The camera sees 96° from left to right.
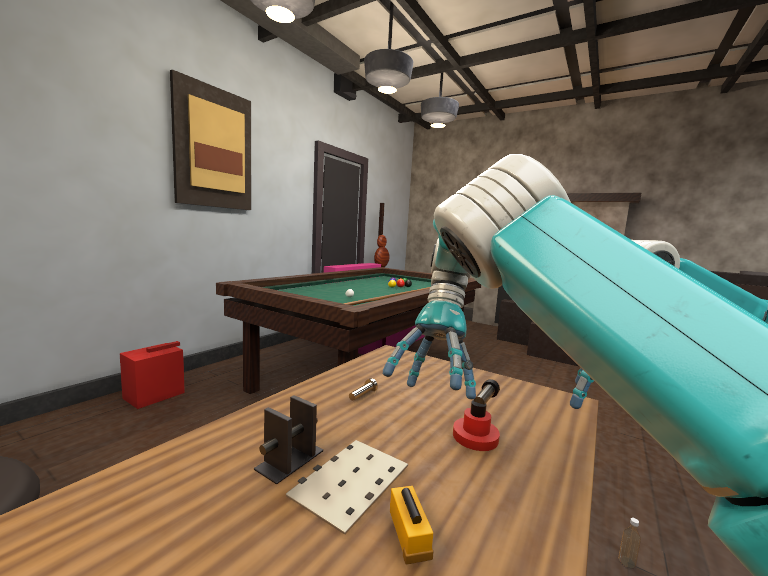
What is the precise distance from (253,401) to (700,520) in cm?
270.4

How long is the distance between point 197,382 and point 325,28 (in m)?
3.339

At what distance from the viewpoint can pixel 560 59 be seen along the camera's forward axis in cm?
348.4

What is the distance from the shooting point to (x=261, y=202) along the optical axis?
3.539m

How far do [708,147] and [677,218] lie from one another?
813 millimetres

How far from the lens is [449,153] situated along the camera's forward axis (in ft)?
18.305

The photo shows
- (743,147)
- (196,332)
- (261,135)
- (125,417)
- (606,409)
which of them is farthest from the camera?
(743,147)

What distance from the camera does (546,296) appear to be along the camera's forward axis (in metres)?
0.235

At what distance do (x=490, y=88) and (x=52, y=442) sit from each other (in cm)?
528.0

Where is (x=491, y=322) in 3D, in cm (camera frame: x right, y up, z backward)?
(165.0, -53.0, -530.4)

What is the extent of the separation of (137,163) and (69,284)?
98.5 centimetres

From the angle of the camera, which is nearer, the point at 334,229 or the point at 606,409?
the point at 606,409

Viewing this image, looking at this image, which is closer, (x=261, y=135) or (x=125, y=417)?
(x=125, y=417)

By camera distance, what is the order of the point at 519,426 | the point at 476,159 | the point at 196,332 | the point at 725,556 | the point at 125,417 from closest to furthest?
the point at 519,426 → the point at 725,556 → the point at 125,417 → the point at 196,332 → the point at 476,159

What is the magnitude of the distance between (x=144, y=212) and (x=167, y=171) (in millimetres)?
381

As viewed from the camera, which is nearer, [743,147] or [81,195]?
[81,195]

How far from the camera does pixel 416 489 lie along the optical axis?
2.179ft

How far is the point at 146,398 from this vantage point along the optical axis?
8.000 feet

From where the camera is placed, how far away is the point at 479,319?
17.723ft

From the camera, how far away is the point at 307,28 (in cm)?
302.3

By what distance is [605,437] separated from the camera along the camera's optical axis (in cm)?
238.1

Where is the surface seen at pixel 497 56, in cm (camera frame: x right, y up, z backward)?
(109.9, 224.3, -334.7)

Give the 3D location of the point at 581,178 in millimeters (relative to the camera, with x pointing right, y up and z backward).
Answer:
(2646, 1467, -4628)
